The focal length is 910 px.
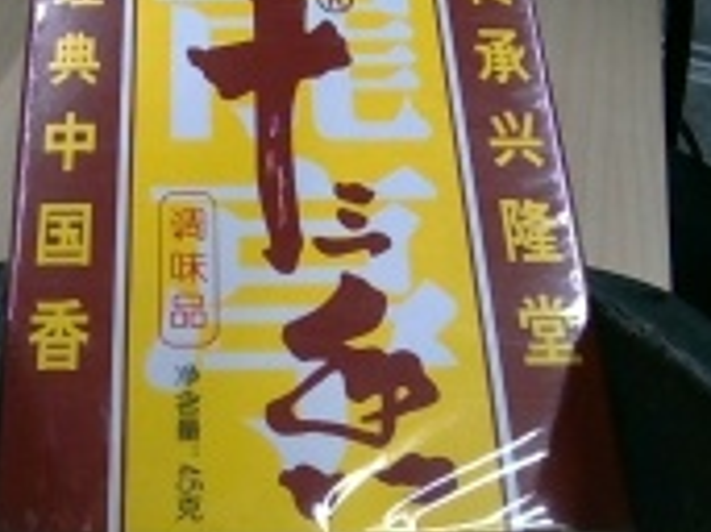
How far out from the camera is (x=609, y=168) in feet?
0.903

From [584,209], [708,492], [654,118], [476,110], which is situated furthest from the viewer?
[654,118]

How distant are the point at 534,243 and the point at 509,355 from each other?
11 mm

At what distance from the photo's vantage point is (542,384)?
0.266ft

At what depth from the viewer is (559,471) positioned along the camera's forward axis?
79mm

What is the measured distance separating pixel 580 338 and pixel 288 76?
0.037 meters

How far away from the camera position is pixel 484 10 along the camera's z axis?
9.7 cm

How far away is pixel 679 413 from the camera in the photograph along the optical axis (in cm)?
7.4

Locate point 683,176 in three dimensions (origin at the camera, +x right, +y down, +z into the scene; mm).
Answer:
(126, -35, 376)

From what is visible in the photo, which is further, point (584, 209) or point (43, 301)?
point (584, 209)

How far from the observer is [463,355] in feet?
0.266

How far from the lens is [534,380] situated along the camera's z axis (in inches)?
3.20

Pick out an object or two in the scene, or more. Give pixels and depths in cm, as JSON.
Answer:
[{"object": "box", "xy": [297, 164], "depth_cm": 8.6}]

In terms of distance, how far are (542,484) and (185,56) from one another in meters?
0.052

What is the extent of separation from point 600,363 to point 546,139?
23mm

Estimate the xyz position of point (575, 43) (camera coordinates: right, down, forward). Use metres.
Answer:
(0.070, -0.073, 0.311)

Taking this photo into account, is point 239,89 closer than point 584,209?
Yes

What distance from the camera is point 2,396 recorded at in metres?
0.073
